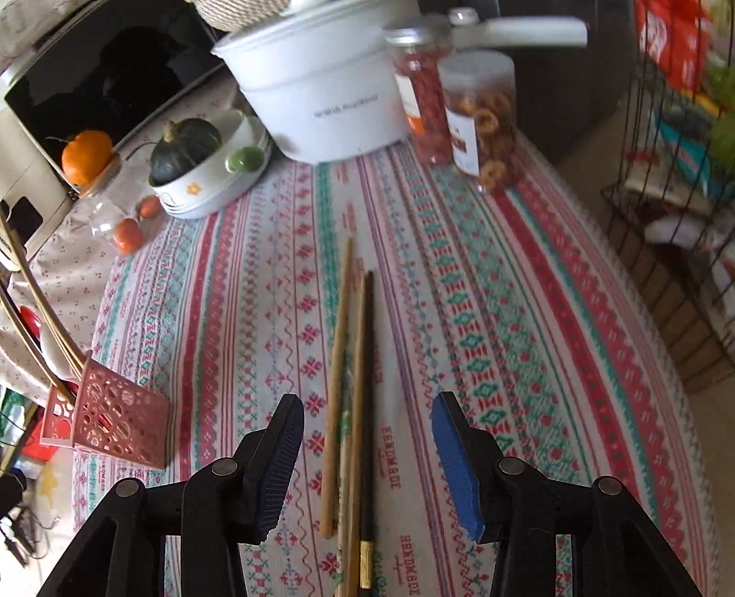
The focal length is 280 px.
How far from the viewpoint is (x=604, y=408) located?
0.556 ft

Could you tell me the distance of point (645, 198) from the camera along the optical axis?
293 millimetres

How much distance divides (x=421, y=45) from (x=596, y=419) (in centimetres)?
30.2

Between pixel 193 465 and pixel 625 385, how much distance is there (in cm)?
33.0

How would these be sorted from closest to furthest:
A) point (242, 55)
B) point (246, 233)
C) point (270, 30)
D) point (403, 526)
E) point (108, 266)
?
point (403, 526), point (270, 30), point (242, 55), point (246, 233), point (108, 266)

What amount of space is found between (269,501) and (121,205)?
50.7cm

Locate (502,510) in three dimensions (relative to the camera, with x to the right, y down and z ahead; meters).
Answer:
(0.030, 0.044, 0.061)

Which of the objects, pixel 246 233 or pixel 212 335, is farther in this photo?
pixel 246 233

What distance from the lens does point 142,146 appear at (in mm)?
387

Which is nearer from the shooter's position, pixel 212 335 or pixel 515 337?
pixel 515 337

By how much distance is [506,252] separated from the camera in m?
0.252

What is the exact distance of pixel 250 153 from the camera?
318mm

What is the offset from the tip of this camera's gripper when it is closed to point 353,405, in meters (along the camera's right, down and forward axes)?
(-0.012, 0.029, 0.096)

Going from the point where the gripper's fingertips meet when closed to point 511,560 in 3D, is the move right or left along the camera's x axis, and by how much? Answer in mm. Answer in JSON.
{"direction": "right", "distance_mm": 25}

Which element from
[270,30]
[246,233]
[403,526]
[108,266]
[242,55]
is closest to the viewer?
[403,526]

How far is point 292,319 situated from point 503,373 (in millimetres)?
171

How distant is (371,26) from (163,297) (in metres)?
0.360

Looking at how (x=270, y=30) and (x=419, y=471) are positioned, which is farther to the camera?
(x=270, y=30)

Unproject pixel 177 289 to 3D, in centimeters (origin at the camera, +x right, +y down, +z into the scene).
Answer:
(-21.9, -2.3, 34.3)

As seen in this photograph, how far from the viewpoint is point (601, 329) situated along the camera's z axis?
19.4 centimetres

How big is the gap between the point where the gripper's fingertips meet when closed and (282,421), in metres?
0.038

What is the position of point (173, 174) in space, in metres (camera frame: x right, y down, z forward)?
(-0.237, -0.163, 0.338)

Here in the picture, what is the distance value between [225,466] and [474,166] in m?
0.278

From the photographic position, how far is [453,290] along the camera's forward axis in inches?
9.83

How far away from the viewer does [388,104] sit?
297 mm

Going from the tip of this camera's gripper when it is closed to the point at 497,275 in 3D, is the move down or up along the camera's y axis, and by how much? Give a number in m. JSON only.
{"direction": "up", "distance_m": 0.062}

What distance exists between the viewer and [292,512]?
197 mm
